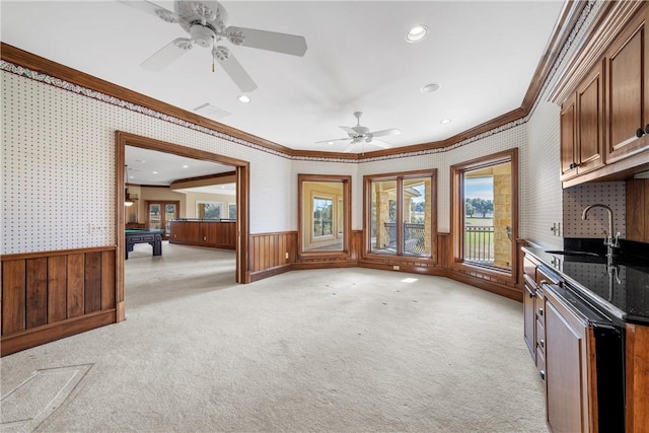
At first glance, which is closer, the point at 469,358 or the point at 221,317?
the point at 469,358

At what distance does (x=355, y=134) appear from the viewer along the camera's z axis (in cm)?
400

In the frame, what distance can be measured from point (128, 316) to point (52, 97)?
2.44 m

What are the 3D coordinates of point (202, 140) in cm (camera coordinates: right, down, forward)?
(-187, -116, 407)

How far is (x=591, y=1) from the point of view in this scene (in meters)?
1.81

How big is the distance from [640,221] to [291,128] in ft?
13.4

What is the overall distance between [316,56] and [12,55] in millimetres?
2664

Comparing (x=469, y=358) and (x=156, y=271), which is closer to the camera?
(x=469, y=358)

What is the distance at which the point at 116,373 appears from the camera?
2033mm

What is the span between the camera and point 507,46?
2295 millimetres

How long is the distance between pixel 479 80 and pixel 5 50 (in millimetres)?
4457

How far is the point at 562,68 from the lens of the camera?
2.30m

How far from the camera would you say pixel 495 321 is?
2.96m

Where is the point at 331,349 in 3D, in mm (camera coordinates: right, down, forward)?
(59, 1194, 2389)

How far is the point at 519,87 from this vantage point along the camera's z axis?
9.98 feet

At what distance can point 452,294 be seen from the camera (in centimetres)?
401

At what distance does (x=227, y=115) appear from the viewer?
3.88m

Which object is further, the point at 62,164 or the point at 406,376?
the point at 62,164

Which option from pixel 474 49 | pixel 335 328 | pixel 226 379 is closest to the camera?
pixel 226 379

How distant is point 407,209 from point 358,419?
5.37 meters

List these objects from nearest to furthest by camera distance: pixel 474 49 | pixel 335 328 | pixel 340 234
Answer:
pixel 474 49, pixel 335 328, pixel 340 234

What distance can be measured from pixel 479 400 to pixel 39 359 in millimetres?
3449

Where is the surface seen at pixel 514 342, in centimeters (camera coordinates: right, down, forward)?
(177, 117, 248)
